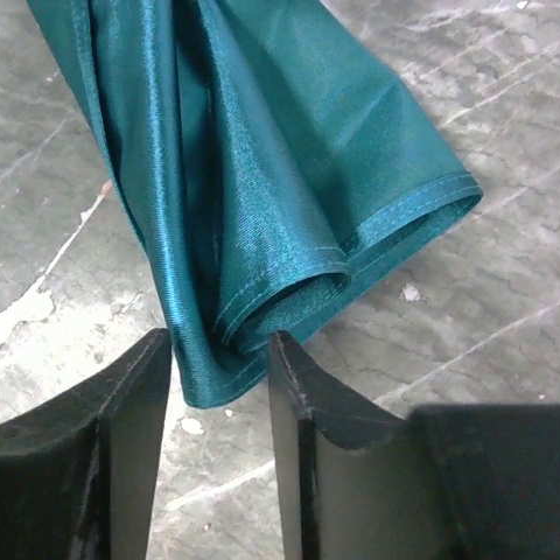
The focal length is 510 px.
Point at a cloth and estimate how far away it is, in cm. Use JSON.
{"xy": [293, 180], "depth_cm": 15.0}
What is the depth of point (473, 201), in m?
0.166
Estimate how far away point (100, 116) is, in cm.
17.6
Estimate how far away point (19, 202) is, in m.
0.208
